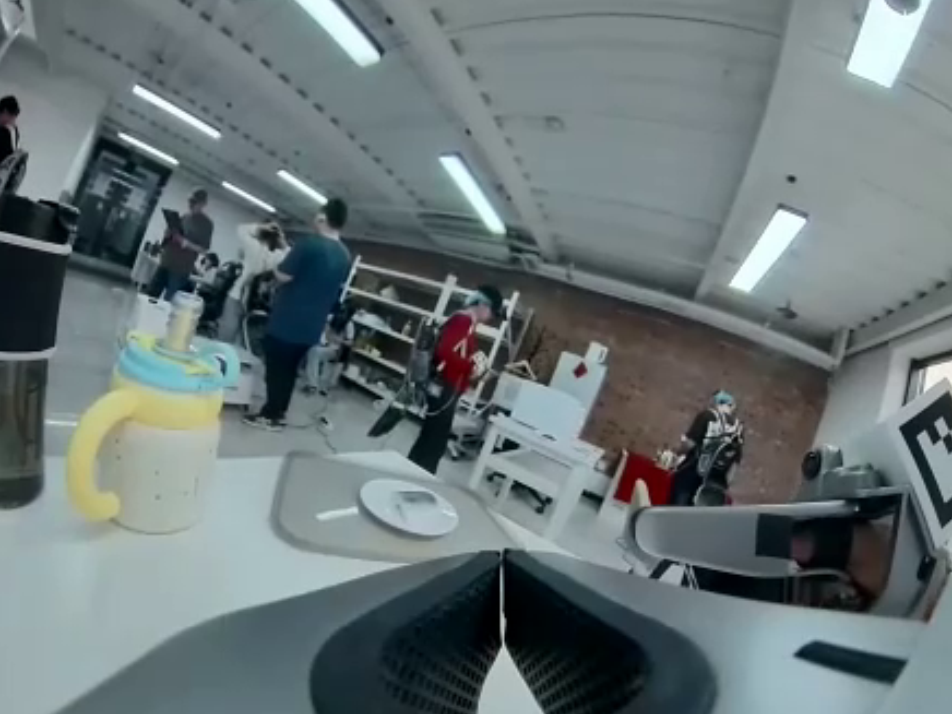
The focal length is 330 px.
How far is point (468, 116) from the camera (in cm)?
206.3
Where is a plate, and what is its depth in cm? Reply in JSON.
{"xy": [407, 509], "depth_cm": 46.8}
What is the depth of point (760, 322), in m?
3.264
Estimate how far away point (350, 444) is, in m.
2.606
